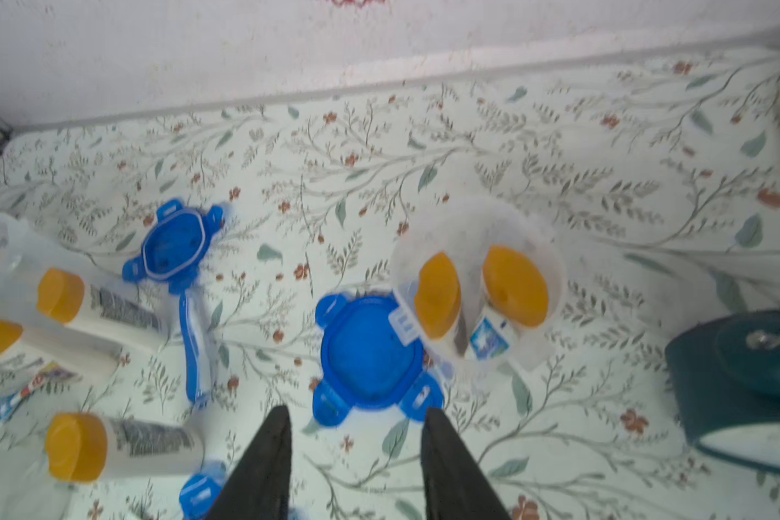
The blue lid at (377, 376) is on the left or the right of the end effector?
Right.
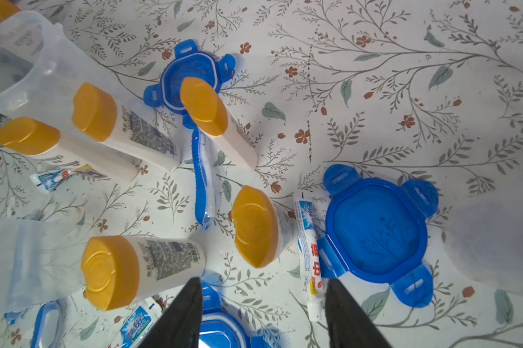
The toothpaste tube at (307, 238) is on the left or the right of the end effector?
Right.
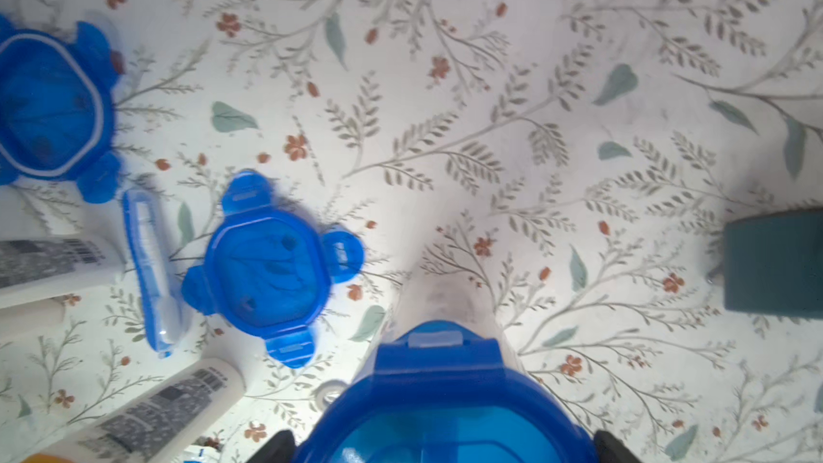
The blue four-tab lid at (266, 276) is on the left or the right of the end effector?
Left.
